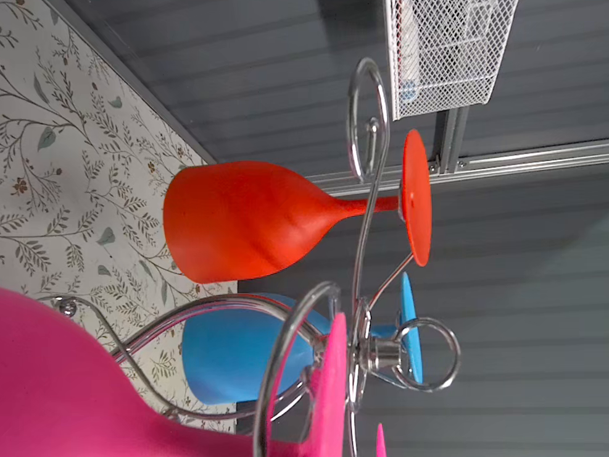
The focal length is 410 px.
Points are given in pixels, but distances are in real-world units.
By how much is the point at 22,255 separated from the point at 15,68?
166 mm

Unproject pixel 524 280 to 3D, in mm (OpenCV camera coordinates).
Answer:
(428, 98, 797)

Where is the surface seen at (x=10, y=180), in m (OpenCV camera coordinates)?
(-0.268, -0.039, 0.388)

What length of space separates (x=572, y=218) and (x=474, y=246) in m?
0.187

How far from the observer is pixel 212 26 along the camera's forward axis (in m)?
0.555

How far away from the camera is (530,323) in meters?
0.771

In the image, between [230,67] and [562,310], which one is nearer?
[230,67]

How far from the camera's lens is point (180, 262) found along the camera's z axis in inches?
11.22

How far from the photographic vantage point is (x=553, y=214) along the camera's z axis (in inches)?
32.40

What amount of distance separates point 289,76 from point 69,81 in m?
0.296

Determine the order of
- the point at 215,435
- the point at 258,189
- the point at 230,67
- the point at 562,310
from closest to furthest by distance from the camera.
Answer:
the point at 215,435 → the point at 258,189 → the point at 230,67 → the point at 562,310

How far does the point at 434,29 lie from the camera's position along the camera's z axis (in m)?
0.438

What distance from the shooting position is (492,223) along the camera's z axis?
846 mm

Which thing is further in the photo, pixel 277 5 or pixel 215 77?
pixel 215 77

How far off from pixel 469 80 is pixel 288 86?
11.72 inches

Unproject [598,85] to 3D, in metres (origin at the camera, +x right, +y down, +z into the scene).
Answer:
(0.458, -0.204, 0.666)

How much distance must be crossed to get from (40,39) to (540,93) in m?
0.687

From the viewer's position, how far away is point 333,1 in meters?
0.522

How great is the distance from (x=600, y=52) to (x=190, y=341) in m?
0.656

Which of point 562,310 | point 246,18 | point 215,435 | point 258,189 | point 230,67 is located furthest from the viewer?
point 562,310

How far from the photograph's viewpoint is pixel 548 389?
73.0 centimetres

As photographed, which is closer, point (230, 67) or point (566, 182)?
point (230, 67)

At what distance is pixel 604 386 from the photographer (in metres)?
0.711
